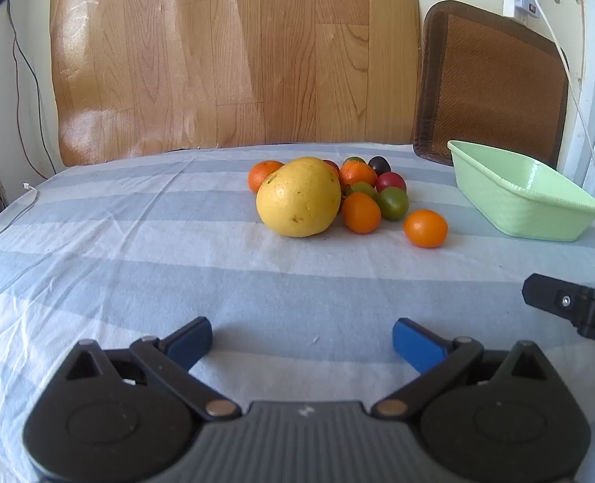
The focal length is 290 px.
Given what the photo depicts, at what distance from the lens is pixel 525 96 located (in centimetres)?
37.7

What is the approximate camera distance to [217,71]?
428 mm

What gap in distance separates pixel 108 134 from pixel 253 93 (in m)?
0.315

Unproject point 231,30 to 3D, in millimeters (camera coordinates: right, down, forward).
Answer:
(-114, -360, 383)

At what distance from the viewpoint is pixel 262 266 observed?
0.632 feet

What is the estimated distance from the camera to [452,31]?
1.085 ft

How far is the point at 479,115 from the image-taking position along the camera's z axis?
419 millimetres

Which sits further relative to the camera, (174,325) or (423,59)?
(423,59)

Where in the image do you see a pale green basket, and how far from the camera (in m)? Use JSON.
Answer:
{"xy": [523, 199], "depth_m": 0.186}

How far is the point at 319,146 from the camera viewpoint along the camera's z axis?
1.526 feet

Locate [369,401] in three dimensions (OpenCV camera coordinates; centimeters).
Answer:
(3.2, 7.3, 11.4)

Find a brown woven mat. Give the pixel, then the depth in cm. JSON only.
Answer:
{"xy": [492, 85], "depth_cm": 38.1}

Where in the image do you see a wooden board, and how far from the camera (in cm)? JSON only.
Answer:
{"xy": [236, 66], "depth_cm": 42.1}

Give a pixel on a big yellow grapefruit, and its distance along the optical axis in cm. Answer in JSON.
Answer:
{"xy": [299, 197], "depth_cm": 18.6}

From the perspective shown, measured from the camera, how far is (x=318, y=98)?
0.453m

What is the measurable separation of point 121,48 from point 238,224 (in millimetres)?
486

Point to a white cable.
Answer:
(572, 93)

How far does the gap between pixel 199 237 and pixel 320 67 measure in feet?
1.209

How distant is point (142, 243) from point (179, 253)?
43mm

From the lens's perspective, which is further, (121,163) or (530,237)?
(121,163)

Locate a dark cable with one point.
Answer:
(39, 100)

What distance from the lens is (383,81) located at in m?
0.422

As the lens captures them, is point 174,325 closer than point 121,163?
Yes
